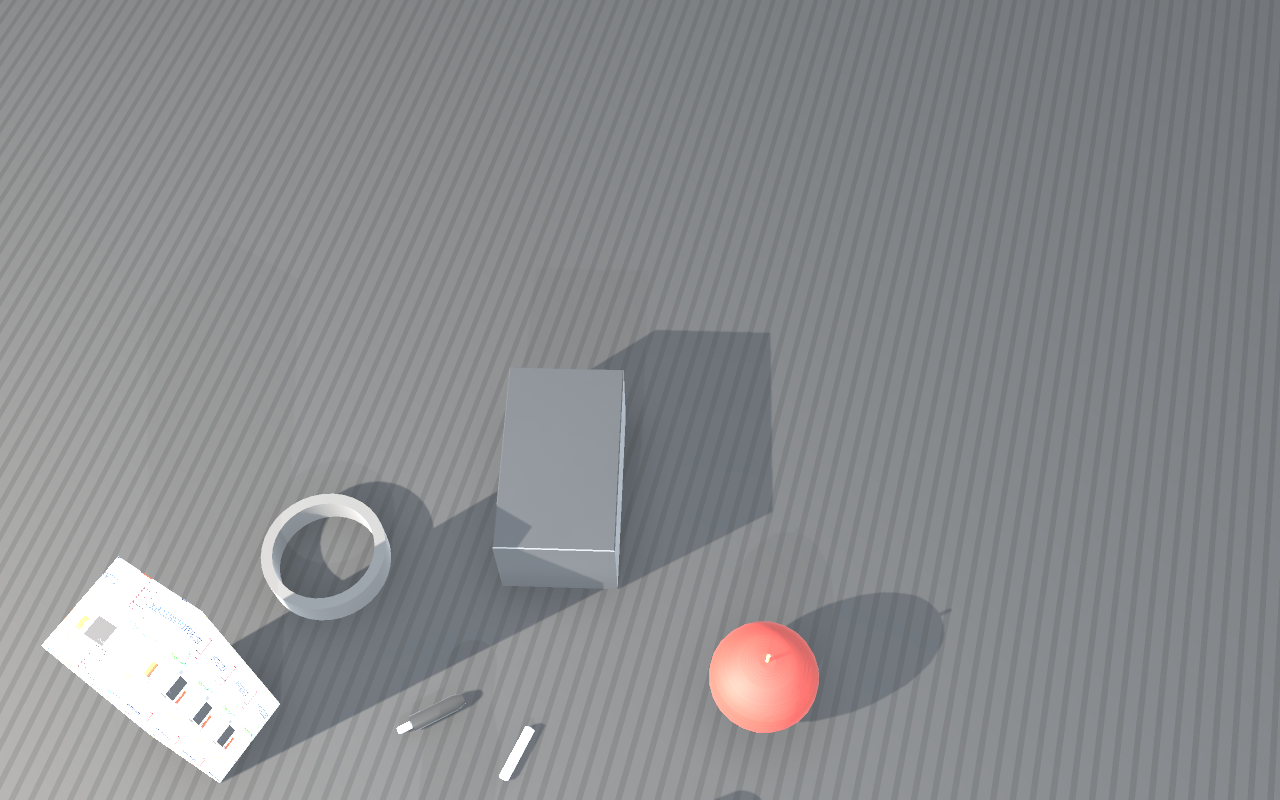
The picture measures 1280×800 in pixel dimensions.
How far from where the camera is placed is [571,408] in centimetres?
100.9

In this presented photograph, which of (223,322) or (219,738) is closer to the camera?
(219,738)

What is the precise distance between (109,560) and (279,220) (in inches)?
13.02

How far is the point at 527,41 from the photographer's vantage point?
1.285 m

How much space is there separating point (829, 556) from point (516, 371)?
0.903ft

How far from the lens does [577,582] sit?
1.008m

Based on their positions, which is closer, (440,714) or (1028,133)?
(440,714)

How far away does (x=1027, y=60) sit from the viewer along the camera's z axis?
1.267 metres

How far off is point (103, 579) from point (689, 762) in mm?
411

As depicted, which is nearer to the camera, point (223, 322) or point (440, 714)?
point (440, 714)

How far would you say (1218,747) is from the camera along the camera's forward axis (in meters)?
0.956

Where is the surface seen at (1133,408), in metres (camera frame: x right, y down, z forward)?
(0.396, 0.007, 1.087)

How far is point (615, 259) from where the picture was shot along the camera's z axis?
1.163 metres

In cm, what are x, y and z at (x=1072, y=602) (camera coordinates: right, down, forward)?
(32.2, 15.1, 100.9)

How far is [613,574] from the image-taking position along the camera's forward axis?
99.1 cm

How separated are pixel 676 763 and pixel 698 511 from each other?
0.639 ft

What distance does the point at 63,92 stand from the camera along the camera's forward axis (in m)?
1.261
